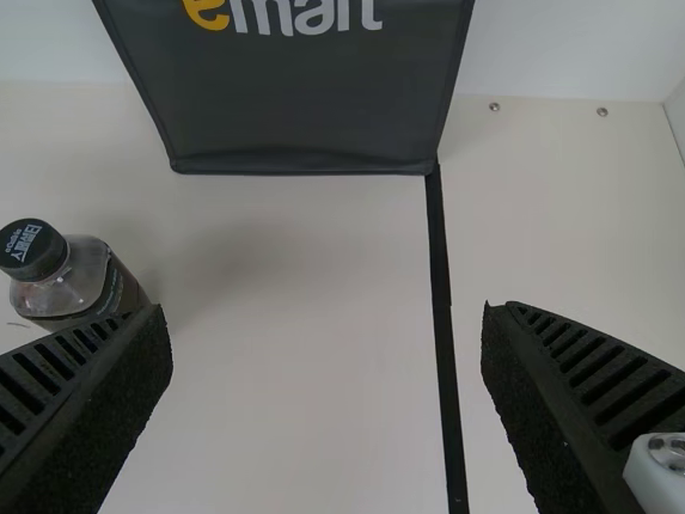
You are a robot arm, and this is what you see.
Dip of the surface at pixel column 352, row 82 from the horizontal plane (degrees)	85°
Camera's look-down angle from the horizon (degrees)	61°
